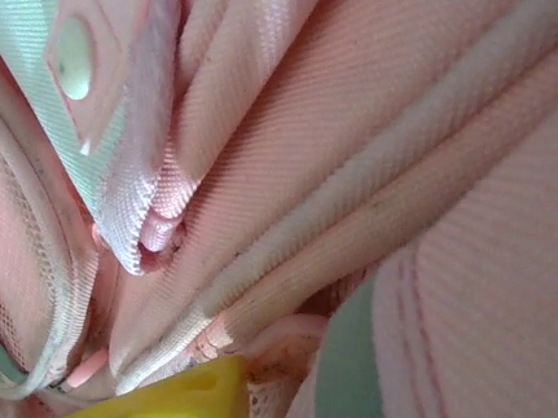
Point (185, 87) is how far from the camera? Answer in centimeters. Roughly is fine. Estimated at 10 centimeters.
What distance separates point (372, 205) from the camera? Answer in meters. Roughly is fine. It's 0.08 meters away.
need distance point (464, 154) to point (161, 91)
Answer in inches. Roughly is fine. Estimated: 2 inches.
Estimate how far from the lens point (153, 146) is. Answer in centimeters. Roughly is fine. Somewhere near 10 centimeters.
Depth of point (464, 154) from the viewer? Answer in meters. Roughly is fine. That's 0.07 meters.
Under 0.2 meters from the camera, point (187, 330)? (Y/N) Y
